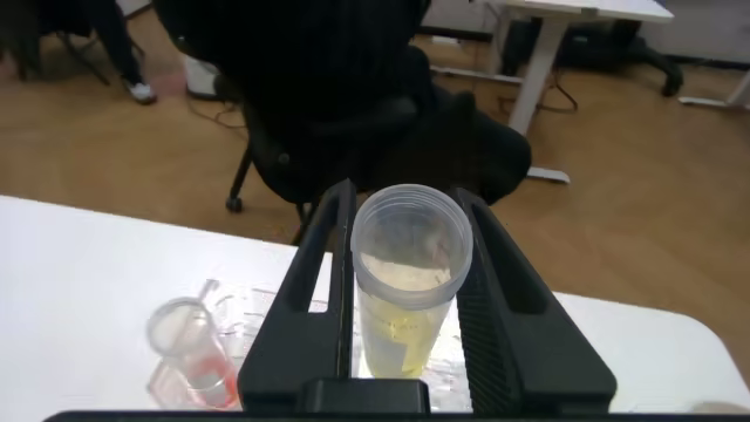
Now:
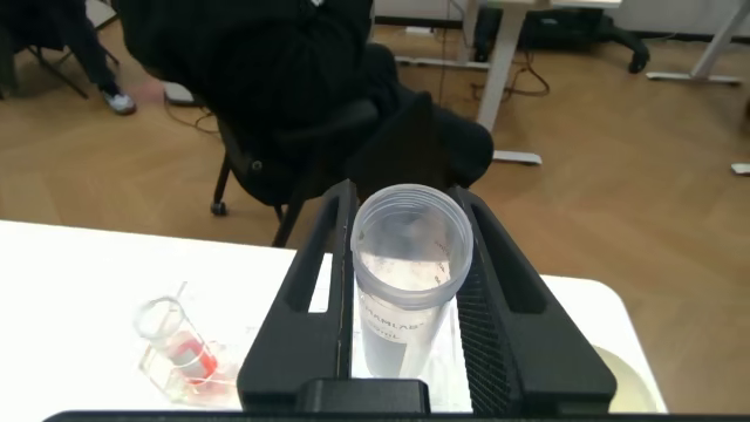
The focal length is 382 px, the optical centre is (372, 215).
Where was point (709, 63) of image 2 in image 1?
[745, 92]
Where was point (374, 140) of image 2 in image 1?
[411, 140]
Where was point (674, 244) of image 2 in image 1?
[711, 276]
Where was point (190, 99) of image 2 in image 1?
[212, 92]
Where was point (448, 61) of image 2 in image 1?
[479, 73]
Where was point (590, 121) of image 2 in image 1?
[620, 142]
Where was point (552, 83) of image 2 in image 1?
[580, 102]
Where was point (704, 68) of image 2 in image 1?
[741, 97]
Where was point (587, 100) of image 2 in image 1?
[618, 121]
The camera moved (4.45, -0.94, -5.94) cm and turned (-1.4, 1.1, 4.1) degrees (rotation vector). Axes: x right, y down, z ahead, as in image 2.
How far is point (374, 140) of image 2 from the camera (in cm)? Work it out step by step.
In image 1: (411, 140)
Lens distortion: small
Without the rotation = (411, 140) rotated by (1.4, -1.1, -4.1) degrees = (398, 128)
Parallax in x = 398 - 374 = 24 px
Pixels from centre = 398 - 372 = 26 px
Depth = (focal length × move right - pixels from centre × move ahead) / parallax = (382 × 4.45 - 26 × (-5.94)) / 24 = (1699.9 - (-154.44)) / 24 = 1854.34 / 24 = 77.3 cm
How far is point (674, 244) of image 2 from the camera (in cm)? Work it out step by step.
In image 1: (711, 276)
Lens distortion: small
Without the rotation = (711, 276) rotated by (1.4, -1.1, -4.1) degrees = (700, 242)
Parallax in x = 700 - 674 = 26 px
Pixels from centre = 700 - 372 = 328 px
Depth = (focal length × move right - pixels from centre × move ahead) / parallax = (382 × 4.45 - 328 × (-5.94)) / 26 = (1699.9 - (-1948.32)) / 26 = 3648.22 / 26 = 140.3 cm
